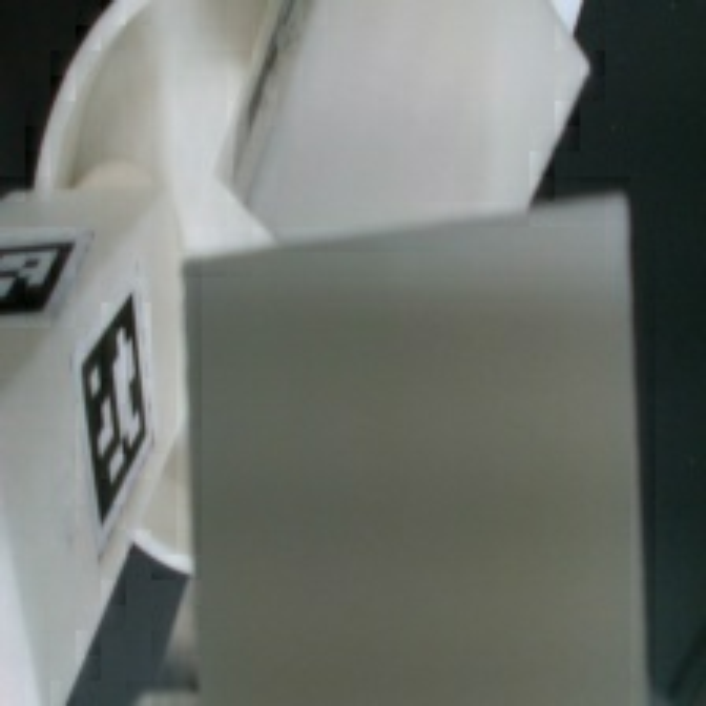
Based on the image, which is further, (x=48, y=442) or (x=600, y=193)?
(x=600, y=193)

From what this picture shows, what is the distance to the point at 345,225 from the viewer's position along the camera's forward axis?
7.2cm

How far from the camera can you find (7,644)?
2.92 inches

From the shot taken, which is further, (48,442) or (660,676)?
(660,676)

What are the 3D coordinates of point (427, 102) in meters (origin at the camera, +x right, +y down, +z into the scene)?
(0.010, -0.019, 0.070)

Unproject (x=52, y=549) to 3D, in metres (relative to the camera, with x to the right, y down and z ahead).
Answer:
(-0.050, 0.018, 0.081)

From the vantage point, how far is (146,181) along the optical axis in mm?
135

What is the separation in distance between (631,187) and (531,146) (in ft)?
0.424

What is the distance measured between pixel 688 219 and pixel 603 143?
0.043m

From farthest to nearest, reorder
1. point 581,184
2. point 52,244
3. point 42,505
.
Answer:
point 581,184 > point 52,244 > point 42,505

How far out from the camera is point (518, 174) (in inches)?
2.97

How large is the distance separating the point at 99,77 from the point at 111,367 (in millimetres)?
57

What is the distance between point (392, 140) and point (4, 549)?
0.210 ft

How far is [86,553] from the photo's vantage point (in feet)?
0.298

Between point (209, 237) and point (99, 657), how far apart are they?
10.4 centimetres

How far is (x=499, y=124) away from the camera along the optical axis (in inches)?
2.87

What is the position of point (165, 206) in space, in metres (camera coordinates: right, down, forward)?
(-0.049, -0.020, 0.126)

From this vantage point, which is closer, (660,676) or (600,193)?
(600,193)

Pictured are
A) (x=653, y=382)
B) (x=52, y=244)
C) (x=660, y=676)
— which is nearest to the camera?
(x=52, y=244)

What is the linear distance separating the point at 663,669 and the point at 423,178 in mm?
250

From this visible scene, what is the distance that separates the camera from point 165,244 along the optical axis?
0.402 feet

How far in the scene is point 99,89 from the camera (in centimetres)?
13.3

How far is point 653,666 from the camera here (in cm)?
24.6
